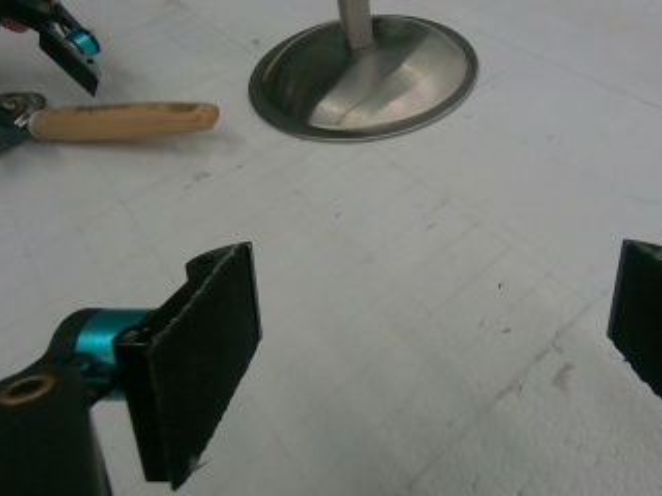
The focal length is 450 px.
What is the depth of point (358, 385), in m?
0.16
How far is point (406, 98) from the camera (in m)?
0.26
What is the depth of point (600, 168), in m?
0.22
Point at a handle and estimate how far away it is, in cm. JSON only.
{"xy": [123, 120], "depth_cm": 24.4}
